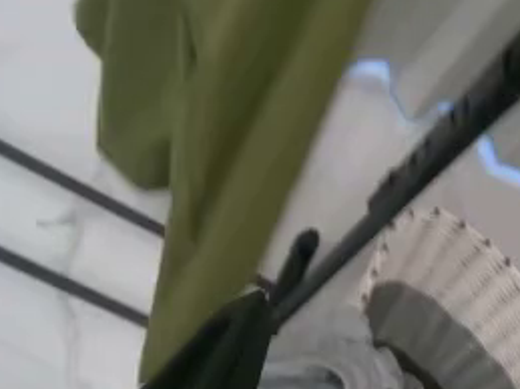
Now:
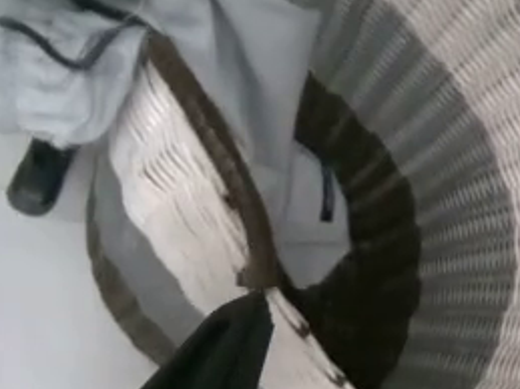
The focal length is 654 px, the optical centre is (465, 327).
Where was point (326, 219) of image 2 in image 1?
out of view
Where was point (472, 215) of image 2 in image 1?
out of view
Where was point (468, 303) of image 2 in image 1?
out of view
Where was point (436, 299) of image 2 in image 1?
out of view
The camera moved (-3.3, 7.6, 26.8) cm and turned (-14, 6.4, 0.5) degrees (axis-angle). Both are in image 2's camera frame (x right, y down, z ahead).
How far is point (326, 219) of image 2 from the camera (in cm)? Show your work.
Match in image 1: out of view, so can't triangulate
Depth ≈ 80.2 cm
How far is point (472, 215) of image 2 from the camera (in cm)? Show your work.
Match in image 1: out of view, so can't triangulate
Depth ≈ 67.1 cm
